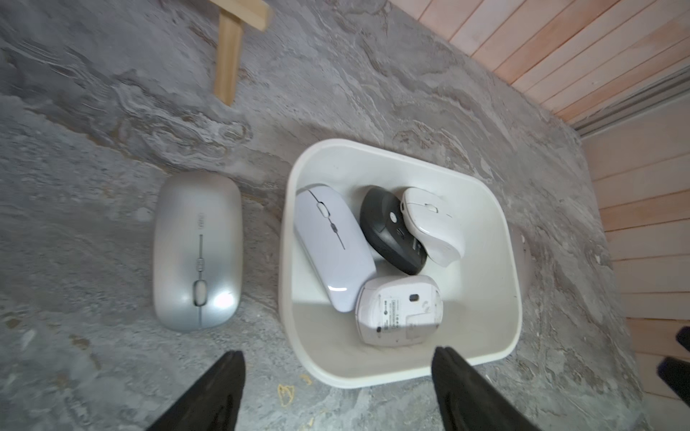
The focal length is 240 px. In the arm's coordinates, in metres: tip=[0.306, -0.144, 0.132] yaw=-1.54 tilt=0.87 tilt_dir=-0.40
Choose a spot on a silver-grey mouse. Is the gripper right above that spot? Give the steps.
Silver-grey mouse: at (197, 237)
Where the gripper would land: (297, 338)
Gap right in the picture: about -0.062 m
Gap up in the picture: about 0.060 m
Picture right, in the arm's axes = (cos(yaw), sin(yaw)) = (cos(-1.54), sin(-1.54)) = (0.031, -1.000)
Picture up, in the arm's axes = (-sin(yaw), cos(yaw)) = (1.000, 0.031)
Move = gap right * picture right + gap up * picture up = -0.062 * (0.031, -1.000) + 0.060 * (1.000, 0.031) = (0.058, 0.064) m
New position = tip + move = (0.306, -0.144) + (0.058, 0.064) = (0.364, -0.080) m
Distance to move = sqrt(0.058^2 + 0.064^2) = 0.086 m
Lined up (within 0.02 m)? 0.086 >= 0.02, so no
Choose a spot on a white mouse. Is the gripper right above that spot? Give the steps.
White mouse: at (432, 223)
Where the gripper would land: (297, 338)
Gap right in the picture: about 0.136 m
Gap up in the picture: about 0.087 m
Picture right, in the arm's axes = (cos(yaw), sin(yaw)) = (cos(-1.54), sin(-1.54)) = (0.031, -1.000)
Picture up, in the arm's axes = (-sin(yaw), cos(yaw)) = (1.000, 0.031)
Move = gap right * picture right + gap up * picture up = 0.136 * (0.031, -1.000) + 0.087 * (1.000, 0.031) = (0.091, -0.133) m
New position = tip + move = (0.306, -0.144) + (0.091, -0.133) = (0.397, -0.277) m
Distance to move = sqrt(0.091^2 + (-0.133)^2) = 0.161 m
Lined up (within 0.02 m)? 0.161 >= 0.02, so no
